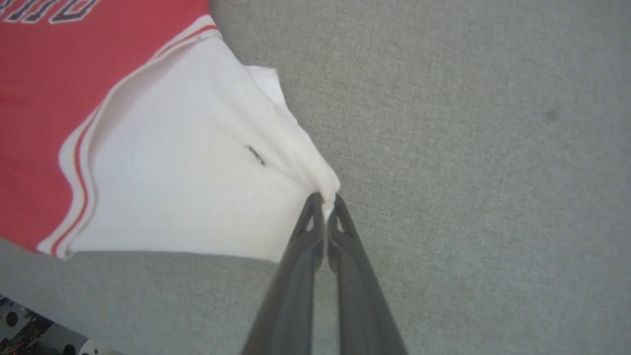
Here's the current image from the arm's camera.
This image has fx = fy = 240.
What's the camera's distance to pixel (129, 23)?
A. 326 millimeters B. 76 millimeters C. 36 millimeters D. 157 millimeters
D
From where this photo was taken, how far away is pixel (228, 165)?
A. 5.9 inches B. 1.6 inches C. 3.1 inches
A
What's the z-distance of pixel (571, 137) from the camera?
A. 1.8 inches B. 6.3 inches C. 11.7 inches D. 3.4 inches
B
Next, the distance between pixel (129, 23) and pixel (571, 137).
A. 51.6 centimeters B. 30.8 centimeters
B
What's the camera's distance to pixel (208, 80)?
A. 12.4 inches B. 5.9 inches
B
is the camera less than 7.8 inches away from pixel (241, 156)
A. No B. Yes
B
